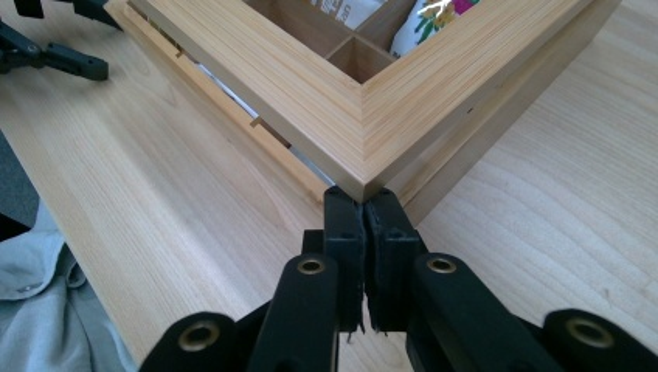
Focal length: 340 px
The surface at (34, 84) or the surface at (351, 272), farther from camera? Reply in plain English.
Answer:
I think the surface at (34, 84).
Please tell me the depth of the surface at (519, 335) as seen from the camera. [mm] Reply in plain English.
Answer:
The surface at (519, 335) sits about 50 mm away.
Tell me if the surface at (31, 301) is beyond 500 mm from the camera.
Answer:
no
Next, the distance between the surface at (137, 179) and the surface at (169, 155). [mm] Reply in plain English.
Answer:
Roughly 29 mm in a straight line.
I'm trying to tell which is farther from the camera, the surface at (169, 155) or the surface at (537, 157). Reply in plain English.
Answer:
It would be the surface at (169, 155).
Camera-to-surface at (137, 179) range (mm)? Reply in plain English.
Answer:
252 mm or so.
